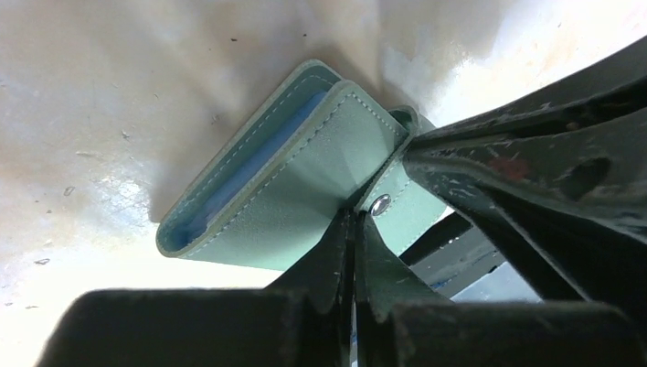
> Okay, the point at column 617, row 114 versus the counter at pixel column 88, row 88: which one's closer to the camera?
The point at column 617, row 114
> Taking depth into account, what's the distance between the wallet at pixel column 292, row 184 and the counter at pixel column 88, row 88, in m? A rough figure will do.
0.05 meters
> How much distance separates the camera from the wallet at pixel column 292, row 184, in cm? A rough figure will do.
11 centimeters
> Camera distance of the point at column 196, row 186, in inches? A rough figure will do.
5 inches
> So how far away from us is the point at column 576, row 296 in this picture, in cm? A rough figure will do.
10 centimeters
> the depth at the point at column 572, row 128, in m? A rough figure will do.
0.07 meters
